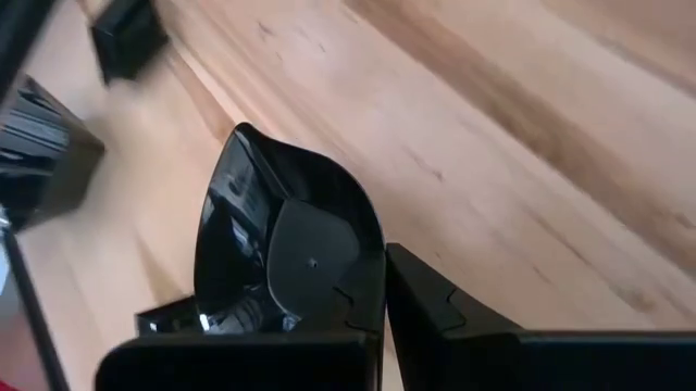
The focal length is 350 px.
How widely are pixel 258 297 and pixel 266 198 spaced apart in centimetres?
3.8

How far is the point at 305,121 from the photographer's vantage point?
182 mm

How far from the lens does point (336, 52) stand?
177mm

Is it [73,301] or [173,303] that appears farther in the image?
[73,301]

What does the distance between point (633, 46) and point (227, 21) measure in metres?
0.206

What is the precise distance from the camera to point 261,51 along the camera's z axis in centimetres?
20.0

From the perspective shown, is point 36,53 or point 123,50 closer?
point 123,50

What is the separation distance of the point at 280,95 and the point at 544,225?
142 millimetres

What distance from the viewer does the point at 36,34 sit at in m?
0.323

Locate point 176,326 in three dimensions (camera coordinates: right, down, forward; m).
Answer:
(-0.098, 0.073, 0.195)

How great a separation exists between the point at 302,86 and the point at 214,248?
0.310 ft

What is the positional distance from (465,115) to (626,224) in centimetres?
6.8

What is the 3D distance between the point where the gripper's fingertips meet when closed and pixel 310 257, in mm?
35

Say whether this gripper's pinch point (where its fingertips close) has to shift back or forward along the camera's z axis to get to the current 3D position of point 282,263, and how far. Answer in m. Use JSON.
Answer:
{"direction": "forward", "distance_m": 0.025}

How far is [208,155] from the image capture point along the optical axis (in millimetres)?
211

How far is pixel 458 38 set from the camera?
15.0 cm

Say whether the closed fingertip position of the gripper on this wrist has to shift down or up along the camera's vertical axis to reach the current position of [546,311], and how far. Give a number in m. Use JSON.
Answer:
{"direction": "down", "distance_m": 0.023}

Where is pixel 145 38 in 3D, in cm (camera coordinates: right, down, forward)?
(-14.1, -10.7, 23.6)

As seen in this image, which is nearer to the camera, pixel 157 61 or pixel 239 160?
pixel 239 160

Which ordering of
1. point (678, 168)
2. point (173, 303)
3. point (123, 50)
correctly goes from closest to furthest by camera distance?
point (678, 168) < point (173, 303) < point (123, 50)

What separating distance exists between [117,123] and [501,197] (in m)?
0.266

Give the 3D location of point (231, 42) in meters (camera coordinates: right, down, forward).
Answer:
(-0.074, -0.092, 0.212)

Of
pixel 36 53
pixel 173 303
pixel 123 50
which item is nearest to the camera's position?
pixel 173 303

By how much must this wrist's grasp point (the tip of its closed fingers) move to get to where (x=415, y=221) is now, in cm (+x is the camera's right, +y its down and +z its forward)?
(1.6, -0.8, 4.1)

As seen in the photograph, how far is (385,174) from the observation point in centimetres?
15.9

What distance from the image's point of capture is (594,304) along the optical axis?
120mm

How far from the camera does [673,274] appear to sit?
0.111 meters
